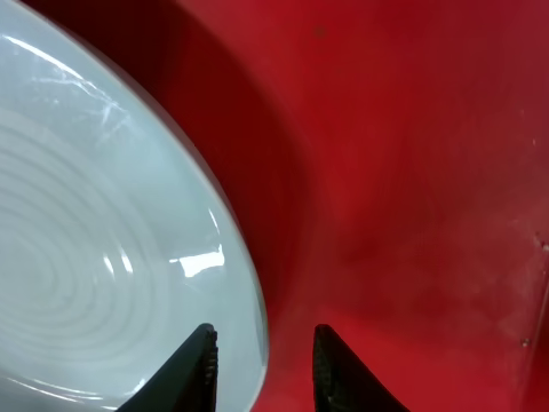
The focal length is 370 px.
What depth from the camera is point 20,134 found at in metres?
0.100

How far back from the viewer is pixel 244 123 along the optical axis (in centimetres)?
9.4

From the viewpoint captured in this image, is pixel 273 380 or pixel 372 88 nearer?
pixel 372 88

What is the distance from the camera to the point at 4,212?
4.59 inches

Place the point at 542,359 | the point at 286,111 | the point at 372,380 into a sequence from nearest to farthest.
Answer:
the point at 372,380
the point at 286,111
the point at 542,359

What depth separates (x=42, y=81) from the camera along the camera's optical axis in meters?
0.091

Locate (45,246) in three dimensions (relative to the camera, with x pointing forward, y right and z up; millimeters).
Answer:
(121, -77, -14)

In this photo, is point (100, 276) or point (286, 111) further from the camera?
point (100, 276)

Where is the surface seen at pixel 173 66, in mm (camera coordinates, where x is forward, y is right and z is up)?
(89, -25, 34)

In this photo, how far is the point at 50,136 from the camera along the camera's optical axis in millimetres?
98

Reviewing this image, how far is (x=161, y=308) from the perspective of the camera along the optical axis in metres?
0.125

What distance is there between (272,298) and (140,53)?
81 millimetres

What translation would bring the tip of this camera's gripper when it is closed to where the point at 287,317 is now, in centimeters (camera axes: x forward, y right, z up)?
(3.0, 0.7, -0.3)

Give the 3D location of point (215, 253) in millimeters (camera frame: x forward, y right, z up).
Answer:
(108, -17, -14)

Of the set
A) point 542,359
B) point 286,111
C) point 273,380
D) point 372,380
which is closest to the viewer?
point 372,380

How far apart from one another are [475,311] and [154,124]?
105 millimetres

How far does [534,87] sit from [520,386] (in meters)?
0.098

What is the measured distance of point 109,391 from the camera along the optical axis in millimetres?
160

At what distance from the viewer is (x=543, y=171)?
88 millimetres

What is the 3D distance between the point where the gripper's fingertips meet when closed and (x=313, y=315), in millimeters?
32

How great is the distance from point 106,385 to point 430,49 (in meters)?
0.172

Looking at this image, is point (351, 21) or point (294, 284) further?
point (294, 284)

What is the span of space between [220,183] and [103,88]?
3.8 cm

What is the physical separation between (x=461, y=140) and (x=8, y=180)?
126 mm

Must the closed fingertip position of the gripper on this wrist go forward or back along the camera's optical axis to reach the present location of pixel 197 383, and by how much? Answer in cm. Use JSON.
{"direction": "back", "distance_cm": 2.1}

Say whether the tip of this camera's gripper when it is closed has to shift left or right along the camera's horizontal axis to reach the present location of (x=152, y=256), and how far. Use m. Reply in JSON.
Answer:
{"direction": "left", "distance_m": 0.035}

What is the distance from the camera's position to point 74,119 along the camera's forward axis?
94mm
